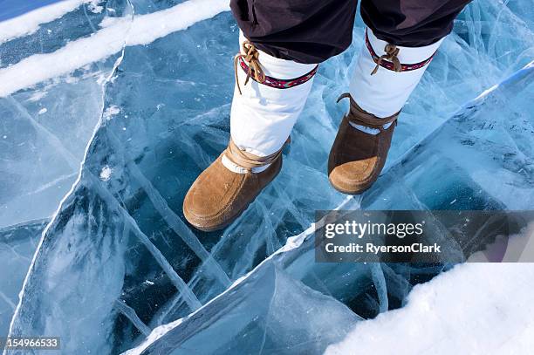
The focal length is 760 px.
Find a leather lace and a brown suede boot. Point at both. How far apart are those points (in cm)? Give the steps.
Leather lace: at (366, 116), depth ≈ 155.6 cm
Brown suede boot: at (228, 188), depth ≈ 157.9 cm
Offset in the image plane ≈ 32.2 cm
Depth offset = 157.9 − 155.6 = 2.3 cm
Straight-line distance = √(offset in the image plane² + depth offset²) = √(32.2² + 2.3²) = 32.3 cm
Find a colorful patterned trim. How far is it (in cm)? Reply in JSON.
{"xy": [281, 81], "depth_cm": 132.5}
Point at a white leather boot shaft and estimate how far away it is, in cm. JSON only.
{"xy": [267, 105], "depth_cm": 136.6}
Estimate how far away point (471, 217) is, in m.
1.70
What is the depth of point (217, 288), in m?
1.60
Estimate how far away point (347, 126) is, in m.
1.64
